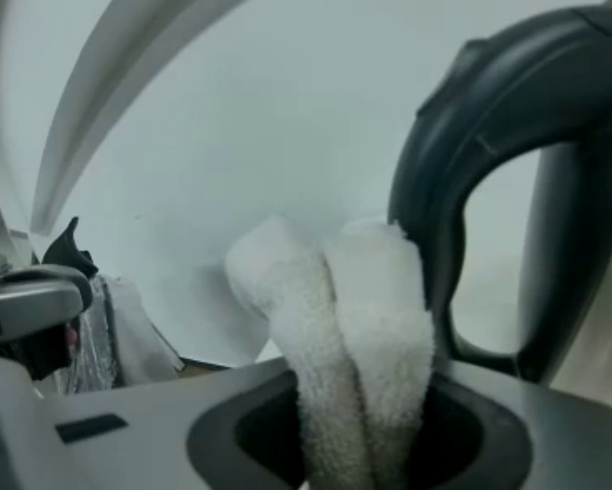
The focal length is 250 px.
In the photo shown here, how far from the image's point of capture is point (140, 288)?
4.605 feet

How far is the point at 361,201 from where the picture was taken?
533 mm

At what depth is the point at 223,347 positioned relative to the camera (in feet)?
4.166

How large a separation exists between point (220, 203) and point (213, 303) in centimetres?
50.3

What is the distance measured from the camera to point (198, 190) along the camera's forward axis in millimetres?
745

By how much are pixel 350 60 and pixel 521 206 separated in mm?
404

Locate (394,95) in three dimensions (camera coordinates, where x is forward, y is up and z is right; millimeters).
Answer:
(386, 272, 151)

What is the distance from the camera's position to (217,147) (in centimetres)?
63.1

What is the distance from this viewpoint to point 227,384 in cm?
7.8

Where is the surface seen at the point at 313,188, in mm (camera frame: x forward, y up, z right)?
(570, 129, 15)

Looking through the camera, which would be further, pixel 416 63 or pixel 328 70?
pixel 328 70

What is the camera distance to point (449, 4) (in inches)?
10.12

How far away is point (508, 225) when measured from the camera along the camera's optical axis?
32.2cm

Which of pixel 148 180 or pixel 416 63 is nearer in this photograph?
pixel 416 63

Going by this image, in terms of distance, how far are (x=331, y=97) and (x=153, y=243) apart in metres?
0.968

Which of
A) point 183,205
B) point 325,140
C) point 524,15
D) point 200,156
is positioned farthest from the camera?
point 183,205

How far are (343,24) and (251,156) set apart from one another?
14.11 inches
